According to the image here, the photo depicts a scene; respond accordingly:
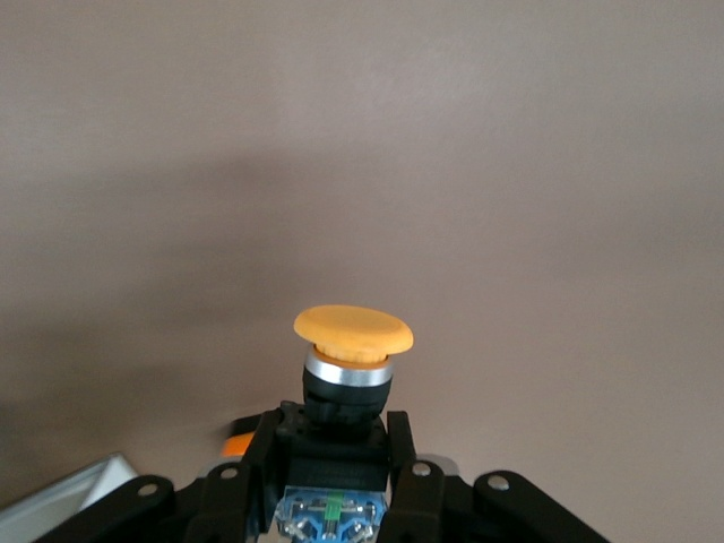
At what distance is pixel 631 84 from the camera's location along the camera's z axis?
1.327 ft

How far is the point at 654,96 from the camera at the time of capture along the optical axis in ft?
1.343

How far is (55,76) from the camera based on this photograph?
374 mm

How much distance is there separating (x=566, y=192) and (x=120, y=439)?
1.821 ft

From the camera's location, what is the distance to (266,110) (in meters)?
0.393

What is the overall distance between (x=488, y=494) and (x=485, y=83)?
14.93 inches

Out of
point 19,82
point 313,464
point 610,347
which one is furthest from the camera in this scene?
point 610,347

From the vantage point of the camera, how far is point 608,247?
45.6 cm

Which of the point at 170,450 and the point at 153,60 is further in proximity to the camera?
the point at 170,450

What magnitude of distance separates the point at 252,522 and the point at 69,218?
0.411 m

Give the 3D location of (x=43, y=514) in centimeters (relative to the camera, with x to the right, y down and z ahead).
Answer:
(-34.5, 25.9, 46.7)

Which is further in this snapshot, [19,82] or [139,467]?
[139,467]

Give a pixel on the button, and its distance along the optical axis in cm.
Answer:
(351, 356), 13.9 cm

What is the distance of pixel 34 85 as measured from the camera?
37.5 cm

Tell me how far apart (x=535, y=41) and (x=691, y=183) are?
0.220 meters

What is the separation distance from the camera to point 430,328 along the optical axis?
1.560ft

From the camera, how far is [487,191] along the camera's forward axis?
16.92 inches

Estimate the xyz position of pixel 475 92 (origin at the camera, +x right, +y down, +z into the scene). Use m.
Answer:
(0.102, -0.166, 0.399)
